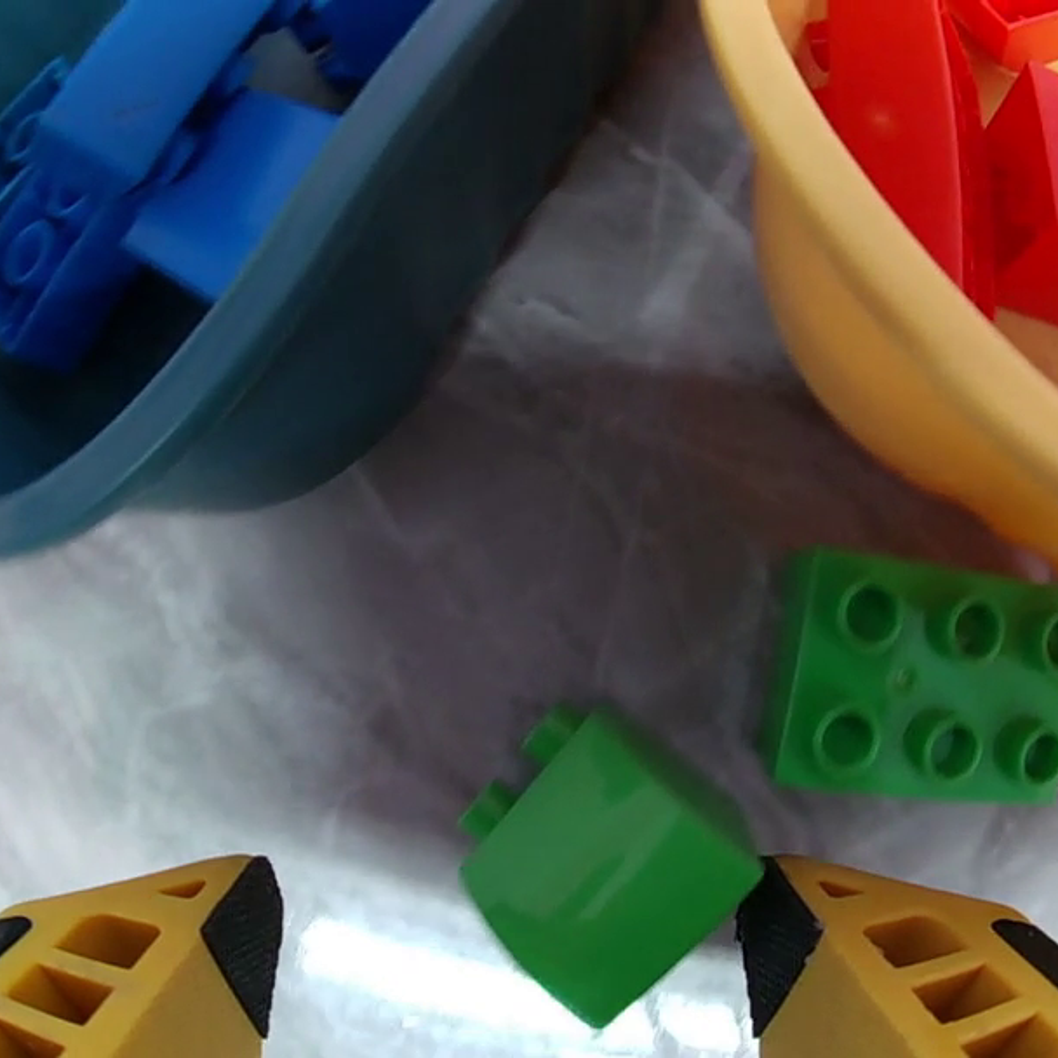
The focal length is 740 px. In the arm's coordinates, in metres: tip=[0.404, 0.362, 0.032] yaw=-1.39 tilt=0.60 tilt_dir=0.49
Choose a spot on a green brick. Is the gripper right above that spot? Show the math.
Green brick: pixel (608, 879)
Going straight down, the gripper lands at: (520, 901)
Gap right in the image ≈ 0.011 m
Gap up in the image ≈ 0.007 m
Image right, in the arm's axes = (cos(yaw), sin(yaw)) = (cos(-1.39), sin(-1.39)) = (0.180, -0.984)
Image up, in the arm's axes = (-sin(yaw), cos(yaw)) = (0.984, 0.180)
Move = gap right × image right + gap up × image up = 0.011 × (0.180, -0.984) + 0.007 × (0.984, 0.180) = (0.009, -0.010) m
New position = tip + move = (0.404, 0.362) + (0.009, -0.010) = (0.413, 0.352) m
Length of the move = √(0.009² + (-0.010)²) = 0.013 m
Lined up (within 0.02 m)? 0.013 < 0.02, so yes
